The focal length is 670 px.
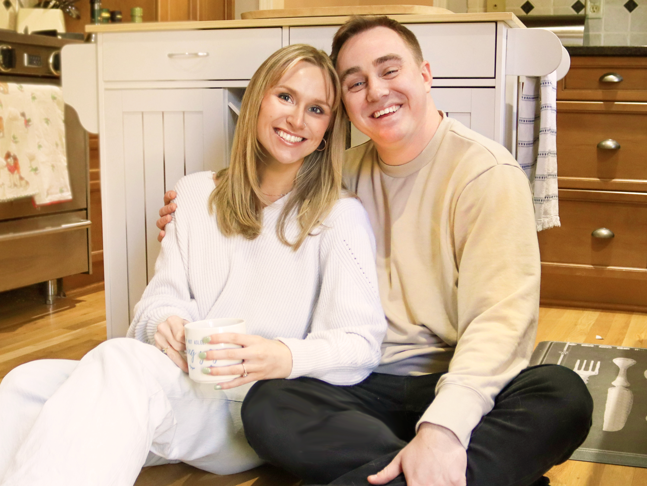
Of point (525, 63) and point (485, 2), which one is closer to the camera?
point (525, 63)

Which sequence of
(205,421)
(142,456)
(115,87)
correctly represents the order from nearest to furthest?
(142,456)
(205,421)
(115,87)

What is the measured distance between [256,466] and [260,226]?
1.55ft

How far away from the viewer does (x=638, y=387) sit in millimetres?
1721

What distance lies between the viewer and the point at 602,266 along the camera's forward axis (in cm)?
252

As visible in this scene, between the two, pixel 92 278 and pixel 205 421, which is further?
pixel 92 278

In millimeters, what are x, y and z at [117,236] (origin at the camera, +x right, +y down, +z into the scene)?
(-548, -18, 1788)

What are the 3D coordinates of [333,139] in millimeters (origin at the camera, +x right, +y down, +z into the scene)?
(18, -200, 1295)

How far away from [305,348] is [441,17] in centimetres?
80

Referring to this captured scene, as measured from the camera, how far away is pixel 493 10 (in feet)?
9.45

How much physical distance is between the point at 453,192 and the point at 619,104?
1.51 m

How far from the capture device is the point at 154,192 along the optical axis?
68.8 inches

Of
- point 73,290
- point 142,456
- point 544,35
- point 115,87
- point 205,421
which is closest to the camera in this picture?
point 142,456

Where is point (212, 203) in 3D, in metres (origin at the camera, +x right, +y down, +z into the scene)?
(-0.22, -0.08, 1.32)

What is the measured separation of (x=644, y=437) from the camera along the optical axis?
1.43 metres

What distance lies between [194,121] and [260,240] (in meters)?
0.55

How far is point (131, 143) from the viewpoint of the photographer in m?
1.75

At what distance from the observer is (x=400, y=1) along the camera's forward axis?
1.86 meters

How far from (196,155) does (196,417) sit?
2.49 feet

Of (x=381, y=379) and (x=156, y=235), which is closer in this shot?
(x=381, y=379)

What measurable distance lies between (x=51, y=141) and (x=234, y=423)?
160cm

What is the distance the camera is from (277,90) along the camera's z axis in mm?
1255

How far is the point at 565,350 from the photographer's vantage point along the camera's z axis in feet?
6.73
